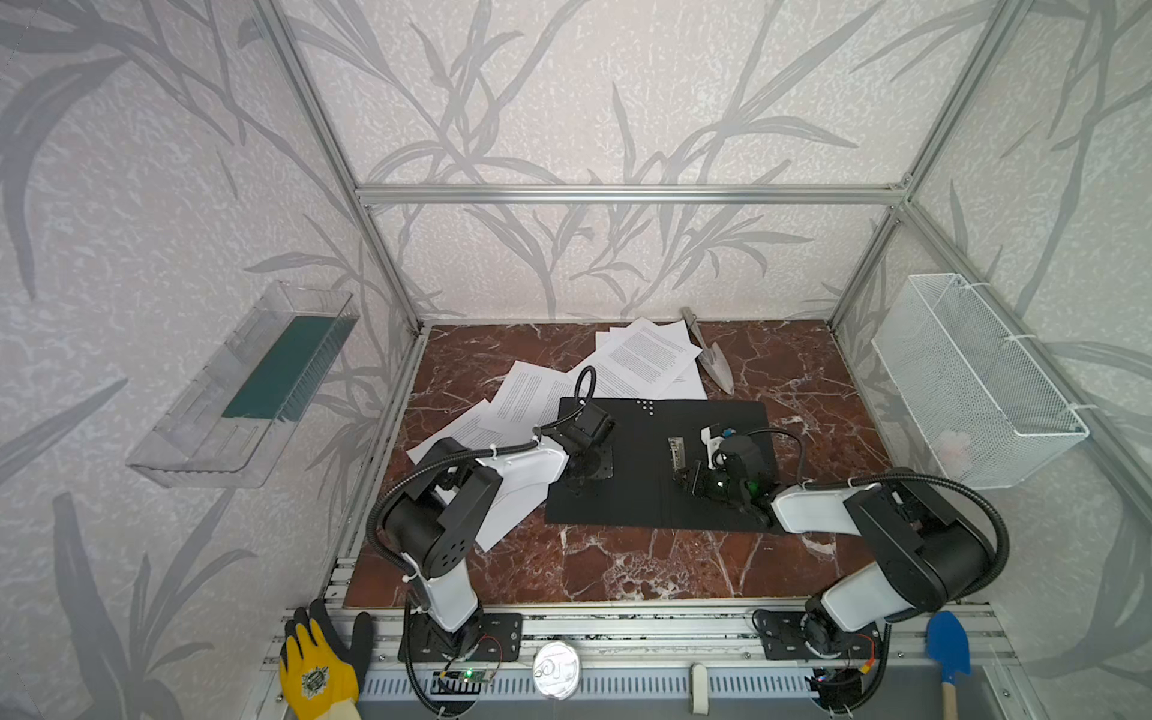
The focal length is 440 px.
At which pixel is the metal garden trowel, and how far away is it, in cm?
(711, 354), 116.1 cm
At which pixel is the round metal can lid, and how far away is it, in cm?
(556, 667), 68.1 cm
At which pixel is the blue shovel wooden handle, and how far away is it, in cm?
(947, 636), 76.6 cm
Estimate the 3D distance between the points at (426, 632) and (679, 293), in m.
0.95
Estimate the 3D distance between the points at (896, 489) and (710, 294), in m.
0.78
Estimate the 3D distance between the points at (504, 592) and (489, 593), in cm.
2.7
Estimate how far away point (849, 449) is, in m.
0.99
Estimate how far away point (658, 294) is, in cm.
121.6
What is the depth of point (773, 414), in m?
1.05
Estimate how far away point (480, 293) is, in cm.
120.1
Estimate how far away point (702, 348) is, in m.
1.17
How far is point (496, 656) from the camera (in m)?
0.73
